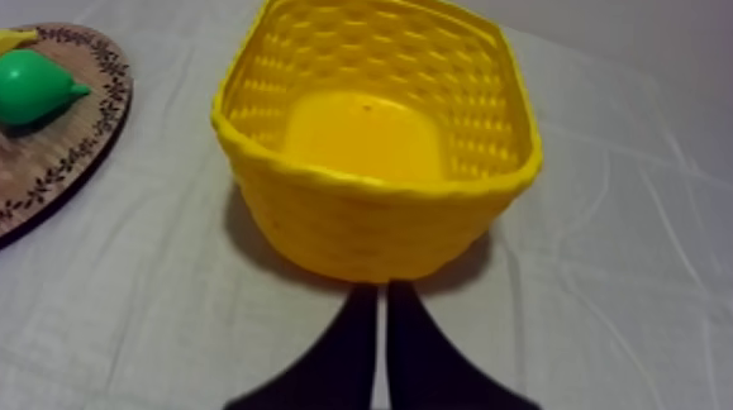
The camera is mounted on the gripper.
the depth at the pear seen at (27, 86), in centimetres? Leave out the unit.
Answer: 31.5
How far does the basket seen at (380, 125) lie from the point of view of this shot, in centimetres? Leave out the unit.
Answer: 41.0
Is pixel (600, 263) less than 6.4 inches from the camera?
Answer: No.
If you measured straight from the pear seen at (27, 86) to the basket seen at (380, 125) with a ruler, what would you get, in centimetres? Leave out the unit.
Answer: 29.9
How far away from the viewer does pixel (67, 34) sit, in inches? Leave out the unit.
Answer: 16.7
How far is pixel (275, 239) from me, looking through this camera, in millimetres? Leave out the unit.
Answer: 290
